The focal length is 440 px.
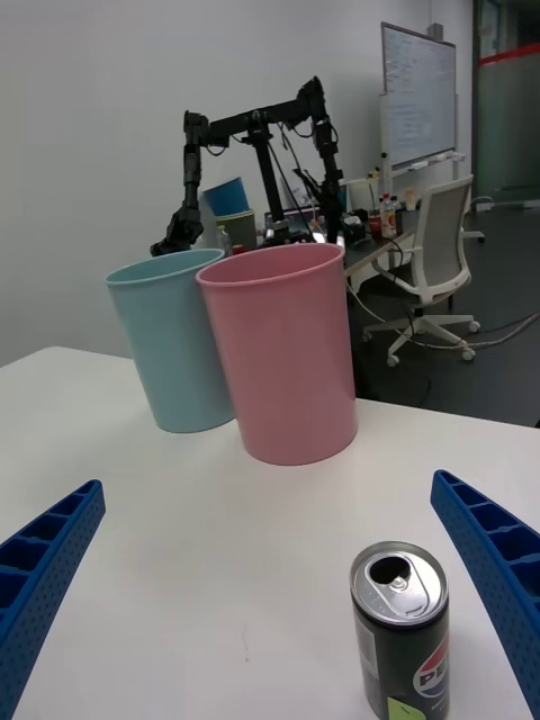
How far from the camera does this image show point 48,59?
5.045ft

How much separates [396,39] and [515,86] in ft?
12.202

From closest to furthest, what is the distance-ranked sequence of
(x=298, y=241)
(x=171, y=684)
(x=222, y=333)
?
(x=171, y=684) → (x=222, y=333) → (x=298, y=241)

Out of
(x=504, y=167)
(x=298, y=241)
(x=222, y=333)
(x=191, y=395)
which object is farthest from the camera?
(x=504, y=167)

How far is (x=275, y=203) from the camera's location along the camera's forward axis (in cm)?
108.7

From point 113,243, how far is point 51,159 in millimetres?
368

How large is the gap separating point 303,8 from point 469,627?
3364 mm

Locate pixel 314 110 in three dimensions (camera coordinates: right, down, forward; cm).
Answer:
(11.1, -58.2, 100.7)

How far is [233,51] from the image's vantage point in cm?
224.2

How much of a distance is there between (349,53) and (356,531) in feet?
12.219

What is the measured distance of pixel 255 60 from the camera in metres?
2.390

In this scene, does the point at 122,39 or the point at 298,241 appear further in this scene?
the point at 122,39

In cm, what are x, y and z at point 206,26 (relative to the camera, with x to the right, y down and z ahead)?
(-28.6, -161.5, 208.3)

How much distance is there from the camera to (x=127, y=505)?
1.635 ft

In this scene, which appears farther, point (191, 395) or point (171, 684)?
point (191, 395)

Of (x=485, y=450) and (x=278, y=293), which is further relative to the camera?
(x=485, y=450)

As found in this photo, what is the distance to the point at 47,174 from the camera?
1574 millimetres

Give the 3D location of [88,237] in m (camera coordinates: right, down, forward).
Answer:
(-0.698, -0.494, 1.722)

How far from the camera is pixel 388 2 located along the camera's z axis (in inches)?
142.07

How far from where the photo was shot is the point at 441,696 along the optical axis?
24.9cm

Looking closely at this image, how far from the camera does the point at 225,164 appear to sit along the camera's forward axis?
7.388ft

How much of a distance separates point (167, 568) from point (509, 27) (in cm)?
749.6

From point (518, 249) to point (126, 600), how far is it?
4.857m
